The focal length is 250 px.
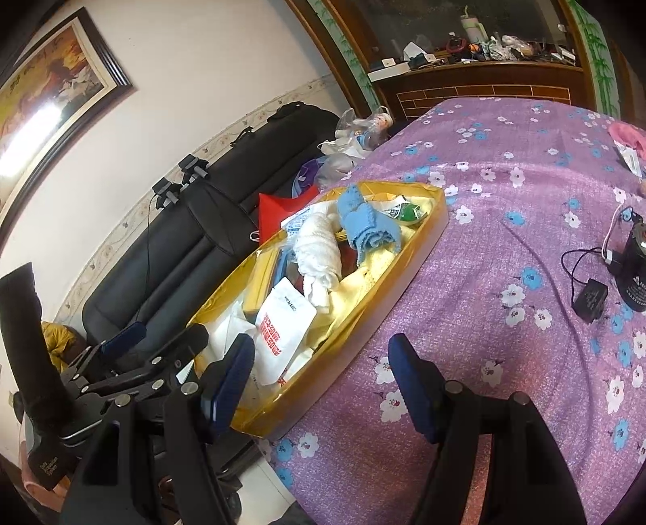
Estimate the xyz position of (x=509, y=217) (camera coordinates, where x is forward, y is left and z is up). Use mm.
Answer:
(214, -209, 60)

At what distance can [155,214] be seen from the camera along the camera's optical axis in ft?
3.472

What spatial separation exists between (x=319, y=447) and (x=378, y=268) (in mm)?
153

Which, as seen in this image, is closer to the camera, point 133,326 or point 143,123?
point 133,326

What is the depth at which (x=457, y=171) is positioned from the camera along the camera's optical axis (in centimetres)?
27.6

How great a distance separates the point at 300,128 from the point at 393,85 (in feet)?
2.020

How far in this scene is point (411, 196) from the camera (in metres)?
0.274

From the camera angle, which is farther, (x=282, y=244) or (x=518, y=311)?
(x=282, y=244)

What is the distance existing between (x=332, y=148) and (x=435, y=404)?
121.5 centimetres

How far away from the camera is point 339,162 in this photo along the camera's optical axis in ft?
3.312

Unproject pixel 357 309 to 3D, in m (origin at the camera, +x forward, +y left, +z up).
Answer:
(0.173, -0.025, -0.027)

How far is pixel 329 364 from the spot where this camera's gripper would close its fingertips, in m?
0.053

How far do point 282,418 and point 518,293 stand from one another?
0.712 ft

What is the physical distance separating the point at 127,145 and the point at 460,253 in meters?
1.486

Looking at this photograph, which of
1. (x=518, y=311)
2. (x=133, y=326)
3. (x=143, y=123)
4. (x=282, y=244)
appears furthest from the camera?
(x=143, y=123)

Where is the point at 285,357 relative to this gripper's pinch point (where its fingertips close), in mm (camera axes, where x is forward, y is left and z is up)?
(55, 30, -30)

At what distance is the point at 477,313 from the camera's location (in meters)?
0.175

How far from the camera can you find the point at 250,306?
25.1 cm

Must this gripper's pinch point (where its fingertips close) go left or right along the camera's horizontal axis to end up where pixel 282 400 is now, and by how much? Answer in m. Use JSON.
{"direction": "left", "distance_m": 0.028}

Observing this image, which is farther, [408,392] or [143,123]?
[143,123]

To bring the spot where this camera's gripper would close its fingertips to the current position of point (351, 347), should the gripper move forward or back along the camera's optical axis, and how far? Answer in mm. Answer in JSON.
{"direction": "forward", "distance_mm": 58}

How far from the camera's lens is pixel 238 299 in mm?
314

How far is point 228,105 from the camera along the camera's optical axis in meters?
1.149

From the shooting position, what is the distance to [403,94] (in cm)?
109.4

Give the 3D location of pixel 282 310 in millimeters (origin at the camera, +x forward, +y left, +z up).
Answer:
(208, 33, -33)

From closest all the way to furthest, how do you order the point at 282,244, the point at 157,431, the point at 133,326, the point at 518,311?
the point at 157,431
the point at 518,311
the point at 133,326
the point at 282,244

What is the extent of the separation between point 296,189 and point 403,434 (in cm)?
118.9
